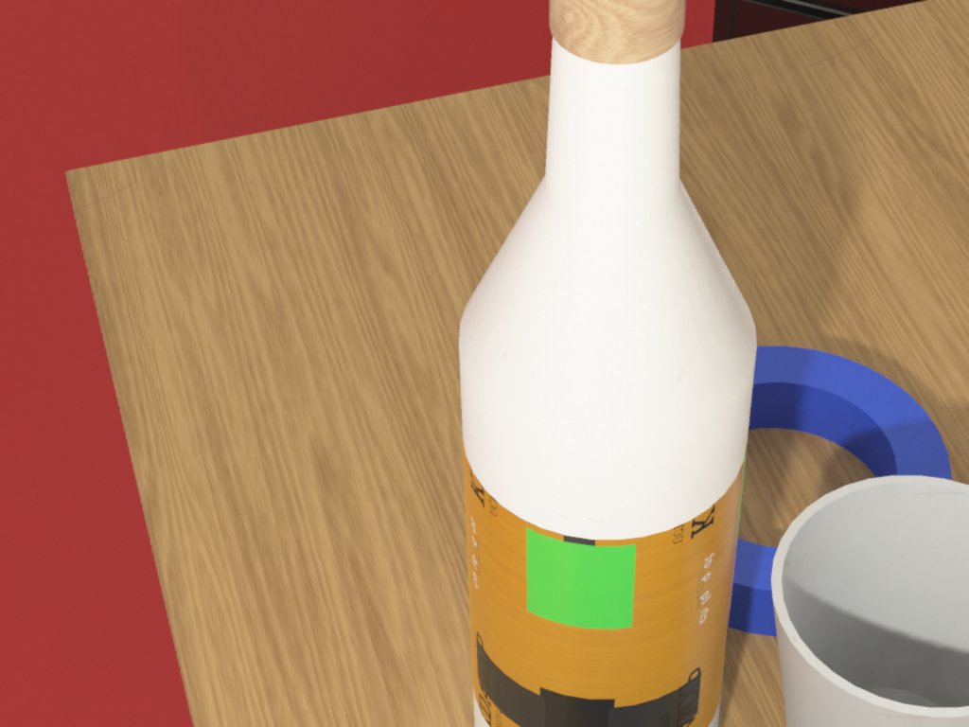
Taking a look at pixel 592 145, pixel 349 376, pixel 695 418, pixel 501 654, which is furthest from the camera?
pixel 349 376

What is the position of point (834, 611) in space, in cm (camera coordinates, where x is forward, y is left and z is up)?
(65.5, -10.8, -7.7)

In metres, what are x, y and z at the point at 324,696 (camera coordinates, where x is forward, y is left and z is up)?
(0.689, 0.052, -0.108)

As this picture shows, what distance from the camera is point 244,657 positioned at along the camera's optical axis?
0.701m

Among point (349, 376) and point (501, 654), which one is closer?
point (501, 654)

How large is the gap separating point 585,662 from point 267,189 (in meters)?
0.346

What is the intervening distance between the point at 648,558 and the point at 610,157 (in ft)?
0.394

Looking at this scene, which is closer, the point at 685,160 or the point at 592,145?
the point at 592,145

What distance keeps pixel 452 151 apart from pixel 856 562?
304mm

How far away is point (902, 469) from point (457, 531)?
15.4cm

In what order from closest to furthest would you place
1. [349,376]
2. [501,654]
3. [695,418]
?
[695,418], [501,654], [349,376]

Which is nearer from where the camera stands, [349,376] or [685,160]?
[349,376]

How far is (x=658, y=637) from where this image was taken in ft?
1.880

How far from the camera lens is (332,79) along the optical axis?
2.051m

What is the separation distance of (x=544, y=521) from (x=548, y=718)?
0.284 feet

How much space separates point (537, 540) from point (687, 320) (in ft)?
0.253

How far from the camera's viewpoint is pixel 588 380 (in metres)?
0.507

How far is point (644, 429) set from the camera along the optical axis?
51.2cm

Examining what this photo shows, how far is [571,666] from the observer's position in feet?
1.903

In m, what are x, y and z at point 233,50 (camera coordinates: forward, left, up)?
(2.087, 0.248, 0.309)

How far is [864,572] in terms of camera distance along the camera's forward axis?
2.132 ft

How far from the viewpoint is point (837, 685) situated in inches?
22.80

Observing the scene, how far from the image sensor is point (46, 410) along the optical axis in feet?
5.749
